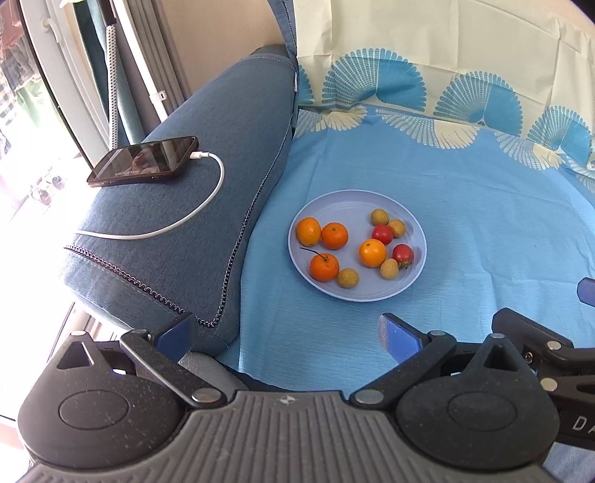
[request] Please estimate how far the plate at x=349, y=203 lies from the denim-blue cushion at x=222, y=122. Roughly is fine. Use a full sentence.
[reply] A string stretched from the plate at x=349, y=203 to the denim-blue cushion at x=222, y=122 would measure 24 centimeters.
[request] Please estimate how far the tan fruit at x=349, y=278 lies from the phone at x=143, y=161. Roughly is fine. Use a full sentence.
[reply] A string stretched from the tan fruit at x=349, y=278 to the phone at x=143, y=161 would measure 30 centimeters.
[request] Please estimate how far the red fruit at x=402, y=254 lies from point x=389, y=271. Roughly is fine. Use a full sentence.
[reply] A string stretched from the red fruit at x=402, y=254 to point x=389, y=271 would measure 3 centimeters.
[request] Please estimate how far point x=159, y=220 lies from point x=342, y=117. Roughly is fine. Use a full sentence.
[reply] A string stretched from point x=159, y=220 to point x=342, y=117 would measure 52 centimeters.
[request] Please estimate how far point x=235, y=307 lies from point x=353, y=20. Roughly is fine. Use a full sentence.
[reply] A string stretched from point x=235, y=307 to point x=353, y=20 would measure 65 centimeters.
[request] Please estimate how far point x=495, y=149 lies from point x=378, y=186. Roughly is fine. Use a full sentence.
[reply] A string stretched from point x=495, y=149 to point x=378, y=186 would measure 37 centimeters.
